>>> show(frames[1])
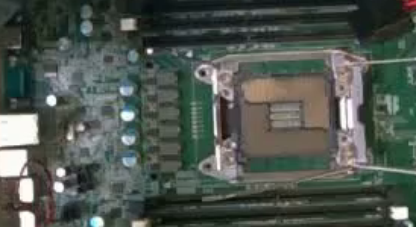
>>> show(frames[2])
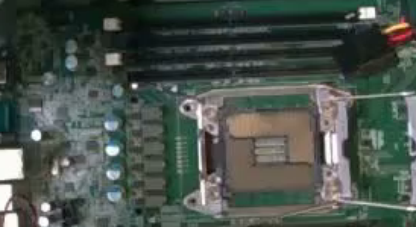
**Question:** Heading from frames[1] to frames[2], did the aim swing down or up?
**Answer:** Up.

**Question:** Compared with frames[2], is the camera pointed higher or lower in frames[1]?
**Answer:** Lower.

